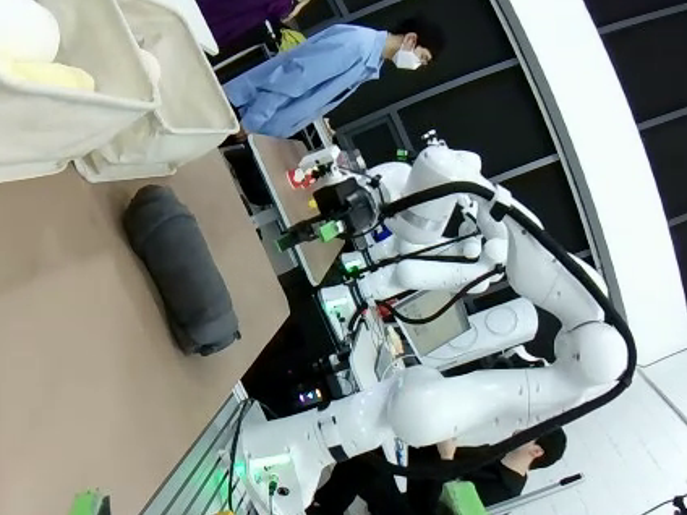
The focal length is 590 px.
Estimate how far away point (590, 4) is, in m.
3.162
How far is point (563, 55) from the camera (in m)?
3.325
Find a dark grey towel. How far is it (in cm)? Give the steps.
Position in the image: (162, 229)
Opposite edges: (142, 188), (219, 350)
Apparent size = √((219 - 142)² + (350 - 188)²) = 179 px
Real size ≈ 21.4 cm
Depth = focal length × real size / apparent size = 590 × 21.4 / 179 = 70.5 cm
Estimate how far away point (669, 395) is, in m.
3.104
